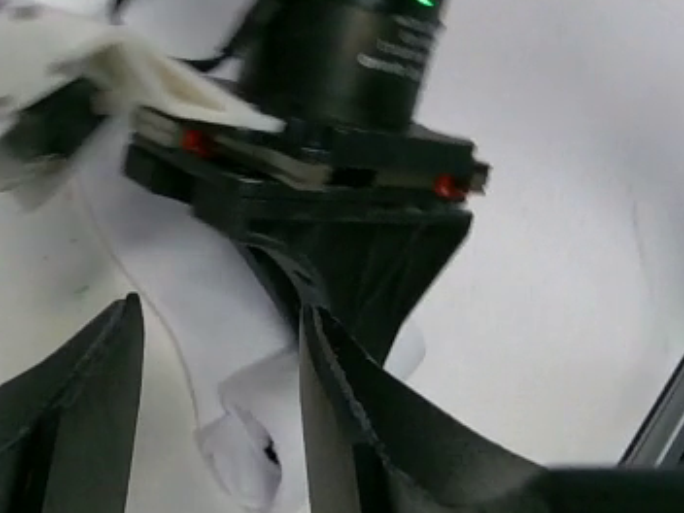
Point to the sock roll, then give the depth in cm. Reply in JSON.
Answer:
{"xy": [253, 447], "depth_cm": 29.1}

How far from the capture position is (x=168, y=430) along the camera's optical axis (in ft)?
0.900

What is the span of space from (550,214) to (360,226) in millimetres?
235

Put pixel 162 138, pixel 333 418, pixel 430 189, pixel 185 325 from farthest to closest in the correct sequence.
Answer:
pixel 185 325, pixel 430 189, pixel 162 138, pixel 333 418

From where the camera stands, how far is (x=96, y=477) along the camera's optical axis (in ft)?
0.334

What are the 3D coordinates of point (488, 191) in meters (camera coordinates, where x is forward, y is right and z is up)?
(0.414, 0.076, 0.035)

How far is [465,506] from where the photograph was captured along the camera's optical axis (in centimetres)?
4.3

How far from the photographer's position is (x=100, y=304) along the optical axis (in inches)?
10.82

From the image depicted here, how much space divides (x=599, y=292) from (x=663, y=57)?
0.741ft

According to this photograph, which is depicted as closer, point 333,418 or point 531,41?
point 333,418

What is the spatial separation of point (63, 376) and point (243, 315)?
0.208 m

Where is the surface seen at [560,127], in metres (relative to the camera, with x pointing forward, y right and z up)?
(0.469, 0.129, 0.078)

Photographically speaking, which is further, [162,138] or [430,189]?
[430,189]

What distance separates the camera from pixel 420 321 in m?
0.358

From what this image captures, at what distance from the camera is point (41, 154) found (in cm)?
16.5

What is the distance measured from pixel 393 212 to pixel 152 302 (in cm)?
10.9

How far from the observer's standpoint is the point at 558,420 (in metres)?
0.386

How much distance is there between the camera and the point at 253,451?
29.0 centimetres
